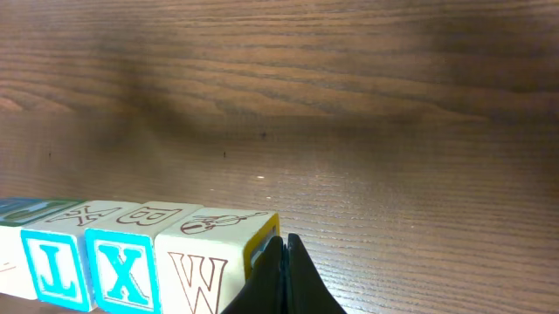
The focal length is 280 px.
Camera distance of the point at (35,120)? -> 30.5 cm
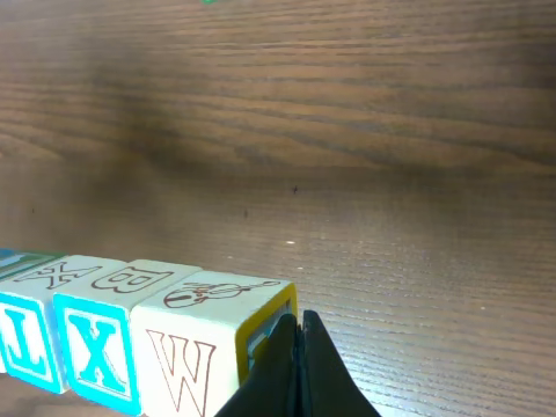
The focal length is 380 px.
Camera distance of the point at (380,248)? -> 22.6 cm
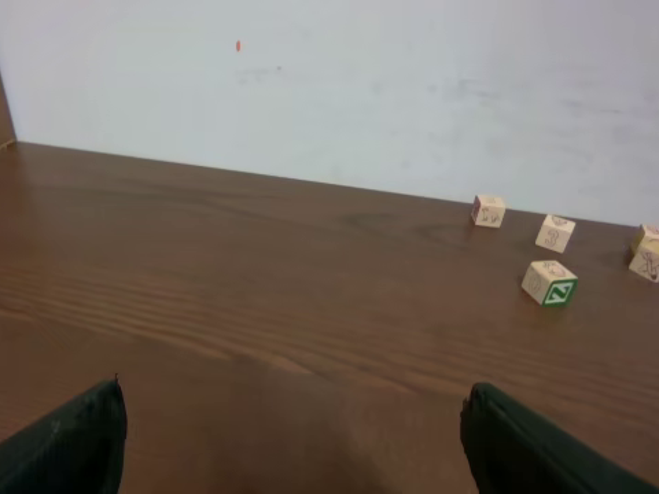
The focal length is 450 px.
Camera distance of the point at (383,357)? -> 34.2 cm
